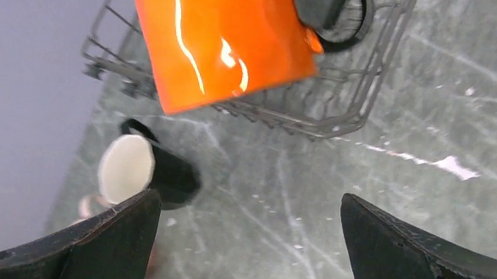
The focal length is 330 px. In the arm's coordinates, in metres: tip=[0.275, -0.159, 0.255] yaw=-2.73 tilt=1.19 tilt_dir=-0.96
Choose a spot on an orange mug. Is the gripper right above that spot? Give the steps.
Orange mug: pixel (226, 36)
Where the gripper would land: (359, 231)
Error right in the image ≈ 0.000 m
Error up in the image ≈ 0.069 m
Image right, in the arm's axes = (cos(yaw), sin(yaw)) = (cos(-2.73), sin(-2.73)) = (-0.916, -0.400)
Image up, in the arm's axes = (-sin(yaw), cos(yaw)) = (0.400, -0.916)
Move = error right × image right + error up × image up = 0.000 × (-0.916, -0.400) + 0.069 × (0.400, -0.916) = (0.028, -0.063) m
Target = tip + move = (0.275, -0.159) + (0.028, -0.063) = (0.303, -0.222) m
Distance to move = √(0.028² + (-0.063)²) = 0.069 m
Lined up (within 0.02 m)? 0.069 ≥ 0.02, so no
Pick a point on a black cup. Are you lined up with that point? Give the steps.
Black cup: pixel (175, 180)
Where the gripper would land: (359, 231)
Error right in the image ≈ -0.198 m
Error up in the image ≈ 0.062 m
Image right, in the arm's axes = (cos(yaw), sin(yaw)) = (cos(-2.73), sin(-2.73)) = (-0.916, -0.400)
Image up, in the arm's axes = (-sin(yaw), cos(yaw)) = (0.400, -0.916)
Move = error right × image right + error up × image up = -0.198 × (-0.916, -0.400) + 0.062 × (0.400, -0.916) = (0.206, 0.022) m
Target = tip + move = (0.275, -0.159) + (0.206, 0.022) = (0.481, -0.137) m
Distance to move = √(0.206² + 0.022²) = 0.207 m
Lined up (within 0.02 m)? 0.207 ≥ 0.02, so no
